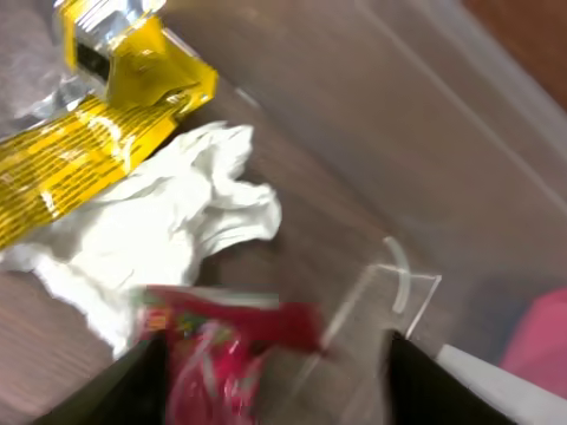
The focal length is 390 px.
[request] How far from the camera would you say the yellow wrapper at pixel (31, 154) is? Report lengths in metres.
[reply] Around 0.124 m.
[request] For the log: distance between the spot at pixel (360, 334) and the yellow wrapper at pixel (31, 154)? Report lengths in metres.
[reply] 0.157 m or so.
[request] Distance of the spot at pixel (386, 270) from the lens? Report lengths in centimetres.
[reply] Its depth is about 19.3 cm.
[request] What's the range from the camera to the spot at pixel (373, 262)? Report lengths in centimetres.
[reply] Close to 19.2 cm.
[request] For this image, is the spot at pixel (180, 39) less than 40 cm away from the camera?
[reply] Yep.
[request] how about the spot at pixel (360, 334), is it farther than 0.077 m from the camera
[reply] Yep.
